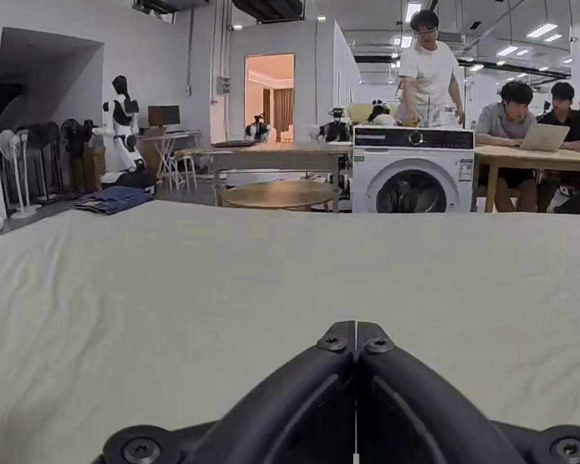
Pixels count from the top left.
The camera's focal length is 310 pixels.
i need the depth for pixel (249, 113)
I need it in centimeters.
650.2 centimeters or so.
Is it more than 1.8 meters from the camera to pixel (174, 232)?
nope
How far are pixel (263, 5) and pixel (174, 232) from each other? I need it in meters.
I'd say 5.630 meters.
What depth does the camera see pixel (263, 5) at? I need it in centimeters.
Maybe 468.7 centimeters.
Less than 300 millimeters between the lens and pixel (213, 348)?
nope
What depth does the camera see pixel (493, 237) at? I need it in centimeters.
The camera is 68.4 centimeters from pixel (493, 237).
